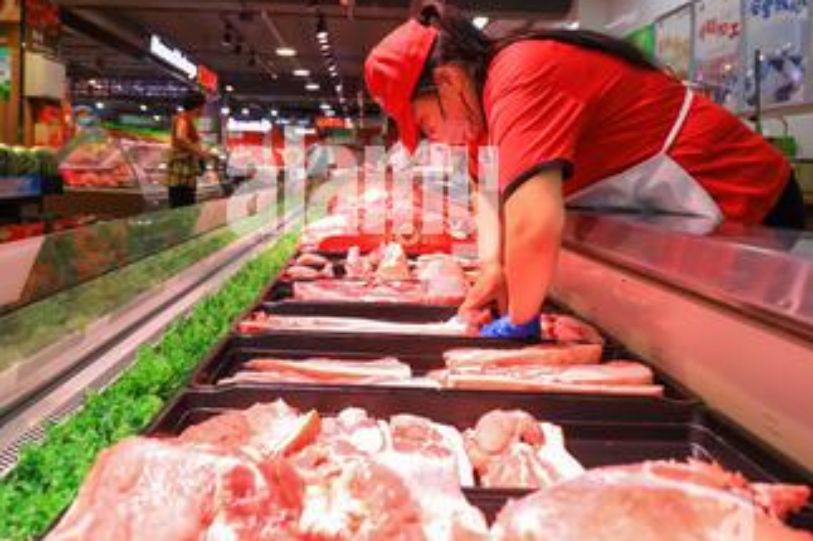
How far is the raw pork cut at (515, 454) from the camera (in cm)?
138.0
